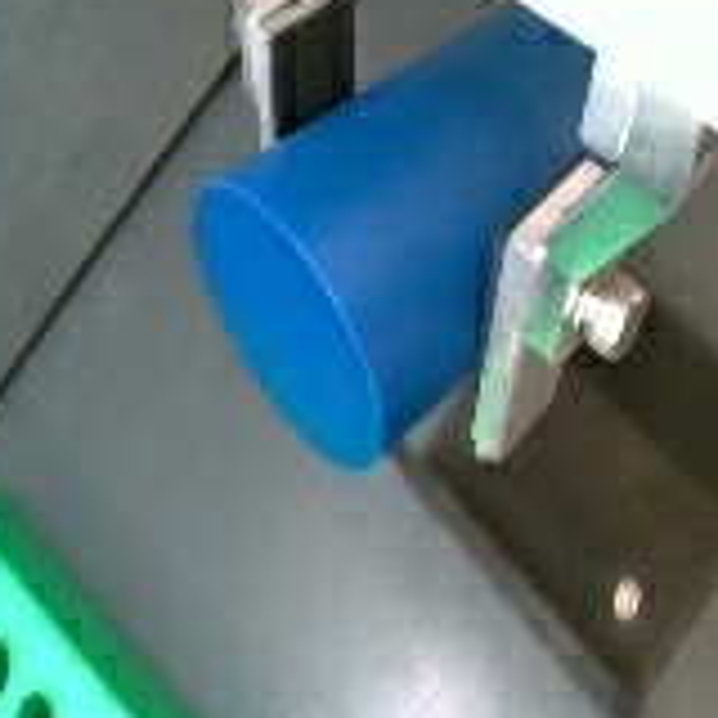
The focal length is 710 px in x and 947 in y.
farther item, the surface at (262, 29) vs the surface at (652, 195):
surface at (262, 29)
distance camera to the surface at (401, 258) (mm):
121
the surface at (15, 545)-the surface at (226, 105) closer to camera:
surface at (15, 545)
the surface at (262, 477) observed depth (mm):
347
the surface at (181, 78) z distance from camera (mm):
407
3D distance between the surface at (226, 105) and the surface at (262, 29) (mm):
284
